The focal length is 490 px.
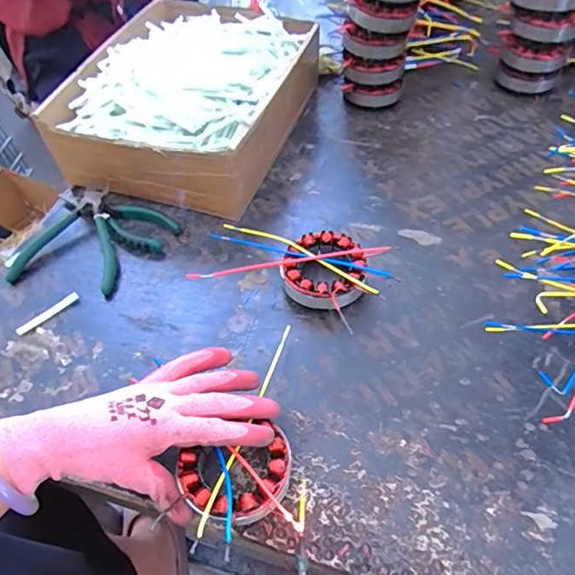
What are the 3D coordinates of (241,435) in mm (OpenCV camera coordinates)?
(-34, 111, 352)

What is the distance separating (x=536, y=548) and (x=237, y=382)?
25.6cm

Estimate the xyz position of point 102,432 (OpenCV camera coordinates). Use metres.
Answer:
(-0.127, 0.100, 0.327)

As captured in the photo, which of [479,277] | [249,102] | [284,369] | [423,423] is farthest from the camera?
[249,102]

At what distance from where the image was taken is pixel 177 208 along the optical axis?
59.5cm

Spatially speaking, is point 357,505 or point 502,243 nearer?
point 357,505

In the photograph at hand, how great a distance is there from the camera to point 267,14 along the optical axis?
701 mm

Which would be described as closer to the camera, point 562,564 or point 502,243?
point 562,564

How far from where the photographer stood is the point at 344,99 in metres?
0.728

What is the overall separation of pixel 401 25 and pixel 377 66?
0.053m

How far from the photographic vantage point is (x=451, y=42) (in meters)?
0.729

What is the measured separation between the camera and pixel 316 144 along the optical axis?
67.5 centimetres

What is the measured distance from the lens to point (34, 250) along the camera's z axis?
21.54 inches

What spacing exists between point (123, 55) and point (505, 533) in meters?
0.635

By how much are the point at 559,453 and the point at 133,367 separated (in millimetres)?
381

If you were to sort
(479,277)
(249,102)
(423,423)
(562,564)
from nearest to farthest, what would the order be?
(562,564) → (423,423) → (479,277) → (249,102)

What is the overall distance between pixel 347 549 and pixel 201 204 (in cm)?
39.6

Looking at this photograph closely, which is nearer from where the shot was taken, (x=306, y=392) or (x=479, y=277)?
(x=306, y=392)

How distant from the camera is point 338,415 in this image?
0.415 meters

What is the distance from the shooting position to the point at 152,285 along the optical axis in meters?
0.520

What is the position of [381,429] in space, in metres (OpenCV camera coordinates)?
(0.080, 0.122, 0.404)

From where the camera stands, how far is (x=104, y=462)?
1.077ft

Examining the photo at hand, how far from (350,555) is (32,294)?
40.6 cm
